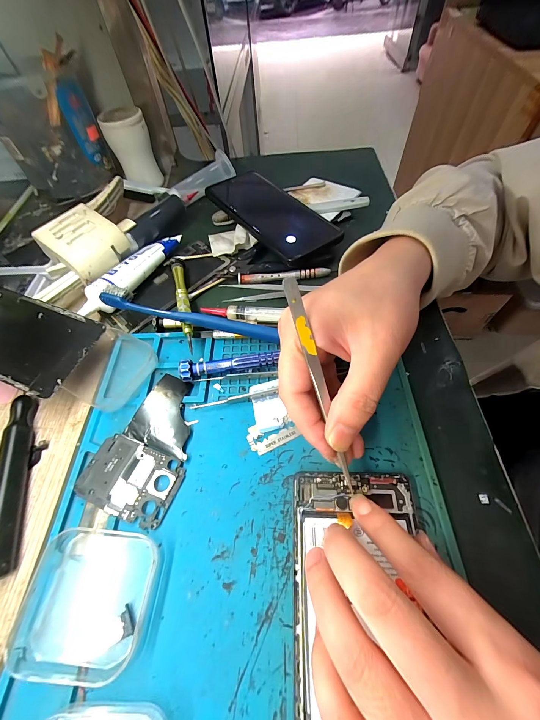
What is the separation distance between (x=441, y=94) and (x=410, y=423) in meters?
0.884

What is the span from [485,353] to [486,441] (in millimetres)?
1184

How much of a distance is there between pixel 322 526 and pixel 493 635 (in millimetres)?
82

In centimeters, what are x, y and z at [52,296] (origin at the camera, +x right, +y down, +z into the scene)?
(-20.6, -6.0, 26.8)

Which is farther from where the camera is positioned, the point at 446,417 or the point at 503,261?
the point at 503,261

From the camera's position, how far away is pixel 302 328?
0.153m

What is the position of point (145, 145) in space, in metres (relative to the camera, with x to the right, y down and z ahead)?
(-0.161, -0.278, 0.367)

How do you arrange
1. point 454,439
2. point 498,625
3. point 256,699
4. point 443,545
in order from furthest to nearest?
1. point 454,439
2. point 443,545
3. point 256,699
4. point 498,625

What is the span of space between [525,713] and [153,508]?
0.605 ft

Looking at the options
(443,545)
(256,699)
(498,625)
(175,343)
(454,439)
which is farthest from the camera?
(175,343)

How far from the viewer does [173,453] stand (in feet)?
0.661

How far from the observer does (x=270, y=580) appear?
0.163m

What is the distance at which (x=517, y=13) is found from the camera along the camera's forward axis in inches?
27.48

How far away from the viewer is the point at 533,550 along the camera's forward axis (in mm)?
163

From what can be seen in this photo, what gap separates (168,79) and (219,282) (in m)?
0.243

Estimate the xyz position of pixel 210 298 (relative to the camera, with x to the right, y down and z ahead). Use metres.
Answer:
(-0.060, -0.062, 0.286)

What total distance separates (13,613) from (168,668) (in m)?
0.101

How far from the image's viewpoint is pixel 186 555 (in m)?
0.173

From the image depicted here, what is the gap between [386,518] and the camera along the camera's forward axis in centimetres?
15.6

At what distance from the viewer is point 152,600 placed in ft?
0.530

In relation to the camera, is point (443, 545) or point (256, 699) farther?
point (443, 545)

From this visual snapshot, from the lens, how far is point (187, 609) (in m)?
0.159

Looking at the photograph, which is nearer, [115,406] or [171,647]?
[171,647]
